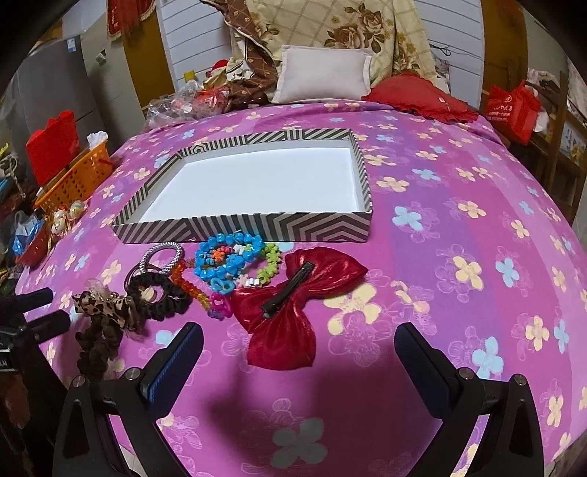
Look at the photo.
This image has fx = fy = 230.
Question: distance from camera to the striped box located at 243,226, in inches?
Answer: 8

Question: In three-dimensional space, how far apart are the surface at 336,298 and the surface at 390,293, in inches?
Answer: 2

Question: I'd like the distance from the camera to the surface at 313,326. (in inches)
Answer: 6

Question: If I'm looking through this camera, how far away is the surface at 300,292, in inches?
Answer: 7

Question: How distant is the surface at 313,326 from the striped box located at 243,226, in inches?
Answer: 4

